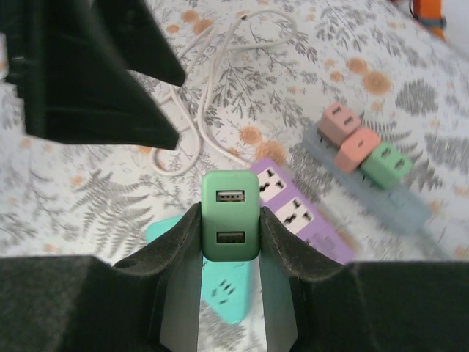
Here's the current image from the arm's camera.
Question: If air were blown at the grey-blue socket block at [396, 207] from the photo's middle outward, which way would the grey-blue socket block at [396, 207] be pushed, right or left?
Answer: right

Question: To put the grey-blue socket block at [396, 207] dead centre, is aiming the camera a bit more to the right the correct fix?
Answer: yes

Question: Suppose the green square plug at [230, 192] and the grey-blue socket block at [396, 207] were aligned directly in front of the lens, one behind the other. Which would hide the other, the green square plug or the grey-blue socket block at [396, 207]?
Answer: the green square plug

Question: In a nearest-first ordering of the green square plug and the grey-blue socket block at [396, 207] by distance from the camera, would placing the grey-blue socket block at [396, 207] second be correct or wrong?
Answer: correct

